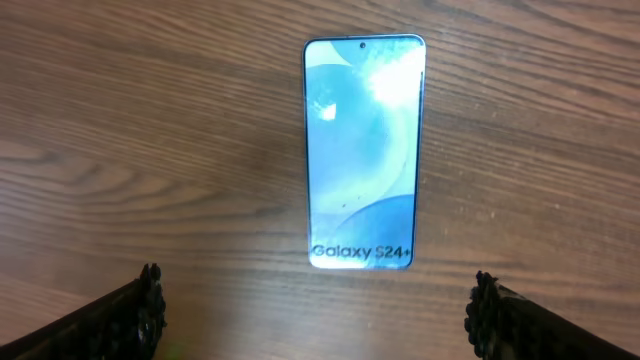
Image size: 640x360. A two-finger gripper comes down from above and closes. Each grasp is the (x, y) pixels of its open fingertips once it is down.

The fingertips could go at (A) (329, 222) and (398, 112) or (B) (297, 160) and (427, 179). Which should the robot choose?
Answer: B

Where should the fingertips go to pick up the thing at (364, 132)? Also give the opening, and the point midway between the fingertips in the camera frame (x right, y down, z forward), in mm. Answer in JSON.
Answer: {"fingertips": [[296, 158], [429, 159]], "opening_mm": 90, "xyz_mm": [28, -15, 222]}

